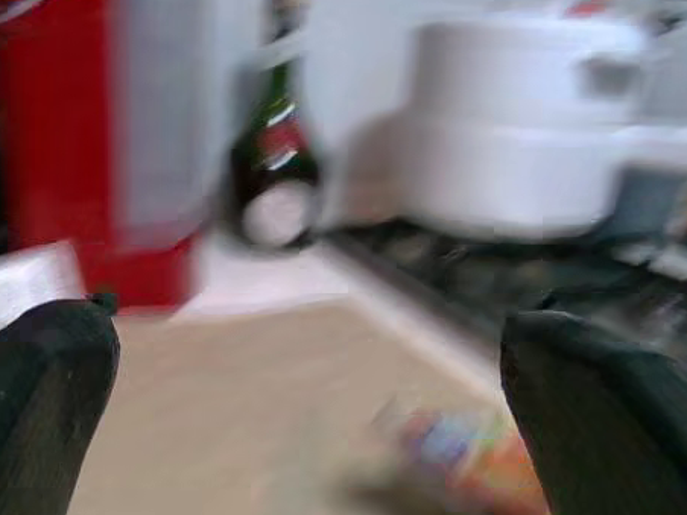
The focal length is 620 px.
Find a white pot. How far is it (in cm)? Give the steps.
Pixel: (573, 85)
Opposite edges: (417, 64), (640, 75)
Size in pixels = sqrt((640 - 417)^2 + (75 - 64)^2) = 223 px
Actual size ≈ 16.6 cm
Distance = focal length * actual size / size in pixels = 620 * 16.6 / 223 = 46.2 cm
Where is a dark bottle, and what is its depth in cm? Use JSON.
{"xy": [275, 170], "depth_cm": 53.1}
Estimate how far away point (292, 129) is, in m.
0.535
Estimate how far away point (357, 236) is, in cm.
57.3
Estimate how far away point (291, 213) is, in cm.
54.3
